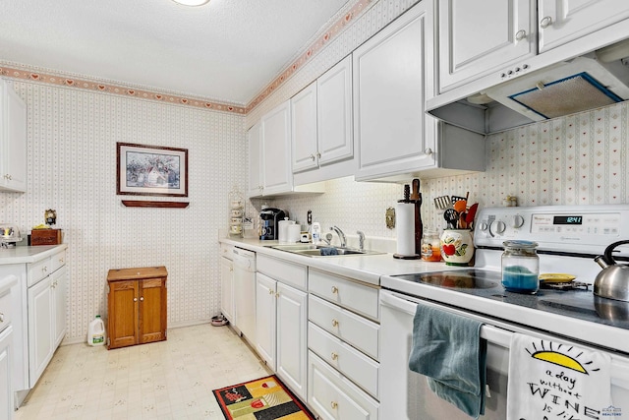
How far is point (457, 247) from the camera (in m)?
1.530
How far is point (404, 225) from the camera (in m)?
1.797
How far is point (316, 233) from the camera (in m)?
2.790
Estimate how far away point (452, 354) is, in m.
0.999
